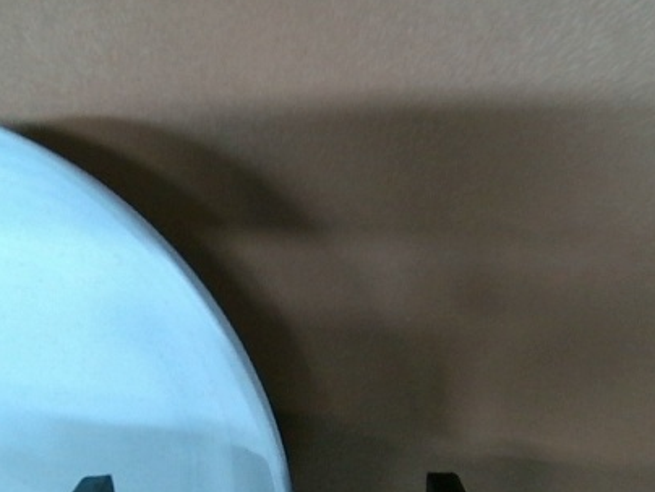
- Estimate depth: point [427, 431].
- 15.7 centimeters
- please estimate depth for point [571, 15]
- 12.8 centimeters
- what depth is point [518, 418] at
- 15.0 centimeters
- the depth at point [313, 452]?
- 16.8 centimeters
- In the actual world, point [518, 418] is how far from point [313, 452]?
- 5.4 centimeters
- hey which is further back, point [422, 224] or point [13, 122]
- Point [13, 122]
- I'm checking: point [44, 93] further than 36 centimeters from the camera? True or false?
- False
